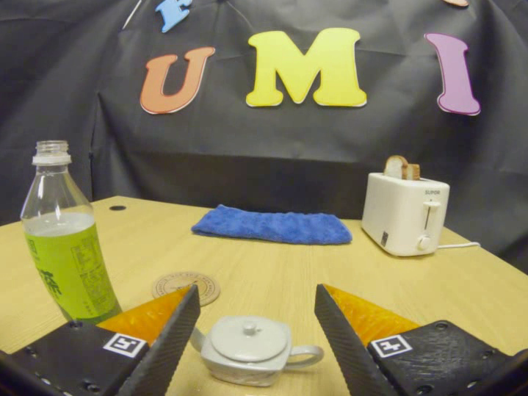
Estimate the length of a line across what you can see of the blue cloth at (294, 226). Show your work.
Real size ≈ 35.4 cm
Edge pixels: (200, 219), (349, 231)
Size in the image = √((349 - 200)² + (231 - 219)²) = 149 px
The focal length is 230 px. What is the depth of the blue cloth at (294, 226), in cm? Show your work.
Depth = focal length × real size / size in the image = 230 × 35.4 / 149 = 54.6 cm
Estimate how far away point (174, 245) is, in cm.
42.9
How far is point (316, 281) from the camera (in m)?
0.320
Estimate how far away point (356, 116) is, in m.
0.572
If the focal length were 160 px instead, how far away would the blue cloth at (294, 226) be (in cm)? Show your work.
Depth = focal length × real size / size in the image = 160 × 35.4 / 149 = 38.0 cm
